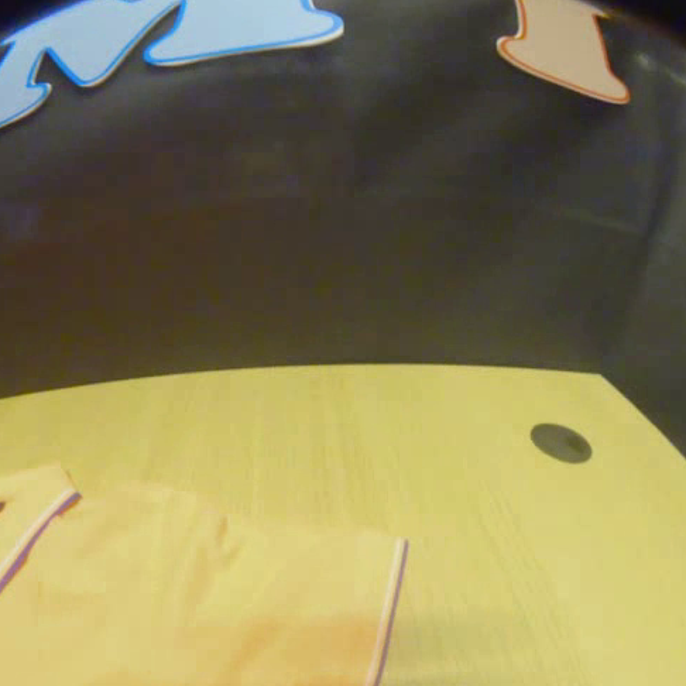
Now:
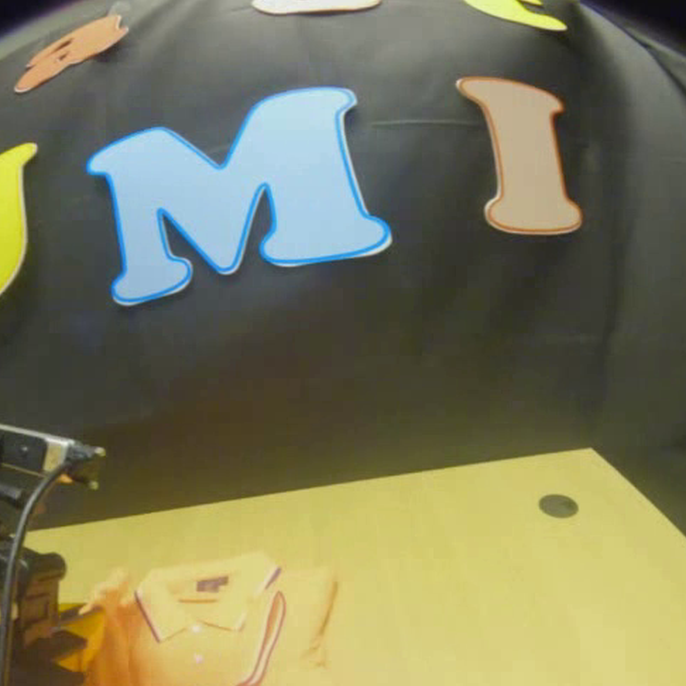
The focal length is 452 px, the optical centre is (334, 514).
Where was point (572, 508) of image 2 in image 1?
[582, 450]
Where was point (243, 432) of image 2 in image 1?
[80, 292]
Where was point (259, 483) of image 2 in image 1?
[101, 370]
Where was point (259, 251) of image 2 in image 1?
[143, 55]
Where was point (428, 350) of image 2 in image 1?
[377, 182]
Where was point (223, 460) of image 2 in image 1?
[54, 335]
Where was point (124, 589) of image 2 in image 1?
out of view
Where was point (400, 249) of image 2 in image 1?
[355, 50]
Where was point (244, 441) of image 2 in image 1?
[81, 305]
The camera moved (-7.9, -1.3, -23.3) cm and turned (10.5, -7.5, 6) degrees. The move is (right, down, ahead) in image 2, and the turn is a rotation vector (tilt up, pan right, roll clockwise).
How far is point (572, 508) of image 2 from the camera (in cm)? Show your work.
Same point in image 1: (582, 450)
Lens distortion: too large to triangulate
Depth by eye ≈ 54.7 cm
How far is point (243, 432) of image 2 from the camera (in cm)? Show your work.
Same point in image 1: (80, 292)
Lens distortion: too large to triangulate
Depth by eye ≈ 62.0 cm
